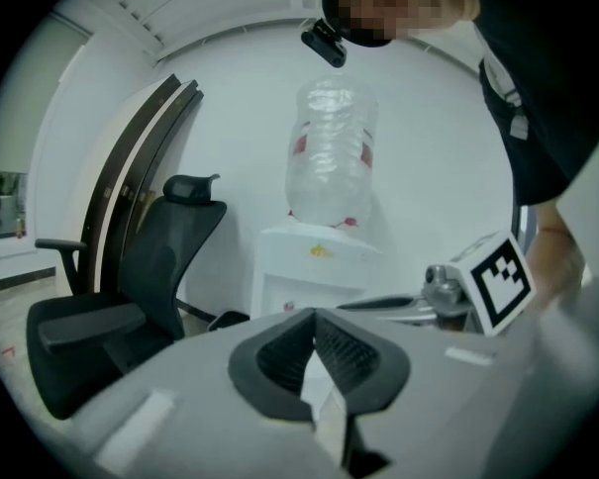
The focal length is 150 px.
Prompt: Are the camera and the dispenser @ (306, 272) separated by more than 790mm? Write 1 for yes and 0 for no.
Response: 0

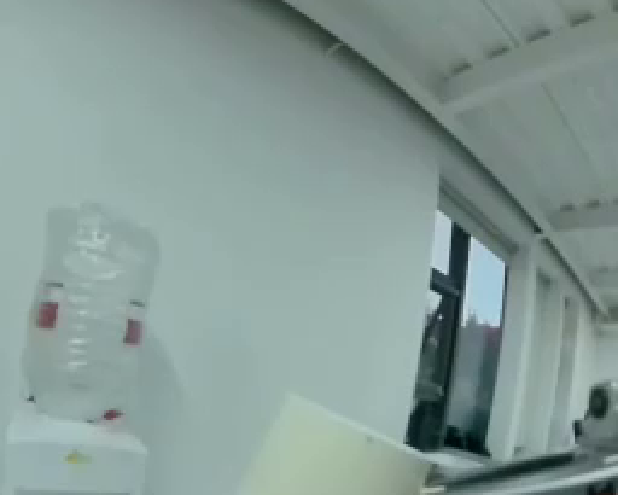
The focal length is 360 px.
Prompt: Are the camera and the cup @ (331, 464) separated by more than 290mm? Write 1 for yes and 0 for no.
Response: 0

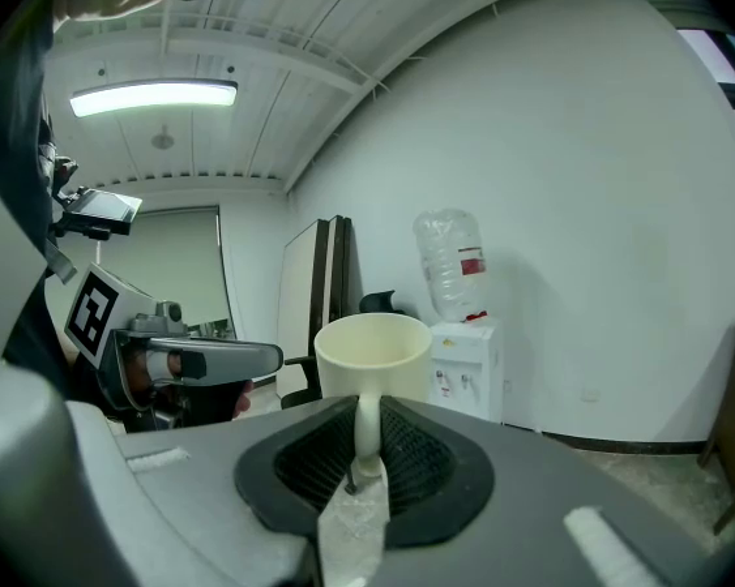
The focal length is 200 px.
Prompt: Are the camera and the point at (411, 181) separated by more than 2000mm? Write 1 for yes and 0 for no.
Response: 0

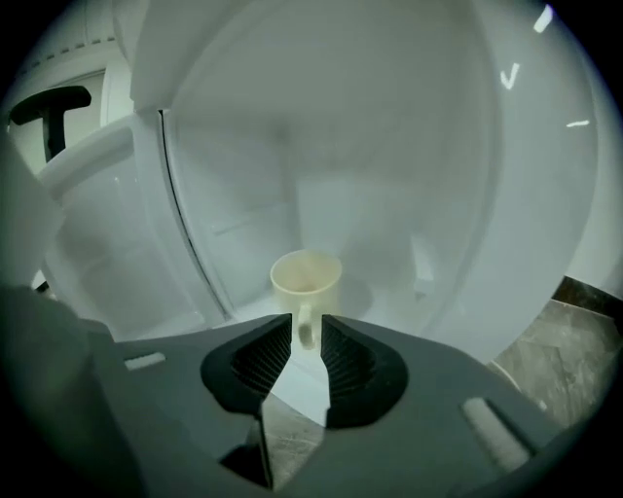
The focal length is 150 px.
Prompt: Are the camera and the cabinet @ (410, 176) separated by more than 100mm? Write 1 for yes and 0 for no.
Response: 1

